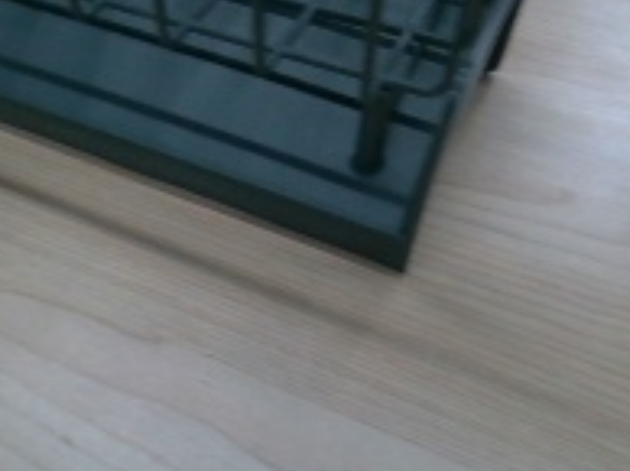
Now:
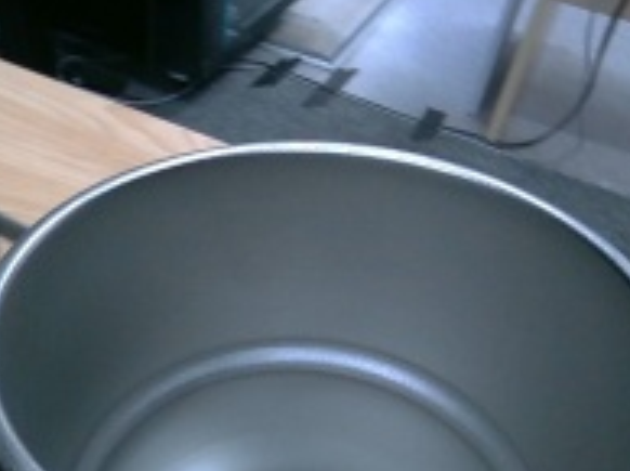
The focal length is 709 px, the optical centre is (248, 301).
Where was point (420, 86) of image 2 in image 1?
out of view
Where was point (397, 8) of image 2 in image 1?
out of view
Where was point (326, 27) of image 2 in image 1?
out of view
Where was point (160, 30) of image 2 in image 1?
out of view
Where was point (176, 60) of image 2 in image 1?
out of view
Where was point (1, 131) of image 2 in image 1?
out of view
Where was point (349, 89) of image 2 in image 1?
out of view
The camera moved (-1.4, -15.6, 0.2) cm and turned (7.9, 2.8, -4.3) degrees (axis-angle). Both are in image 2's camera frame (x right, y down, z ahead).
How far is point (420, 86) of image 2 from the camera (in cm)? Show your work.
In image 1: out of view, so can't triangulate
Depth by eye ≈ 172.2 cm
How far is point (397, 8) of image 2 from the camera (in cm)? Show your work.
In image 1: out of view, so can't triangulate
Depth by eye ≈ 198.7 cm
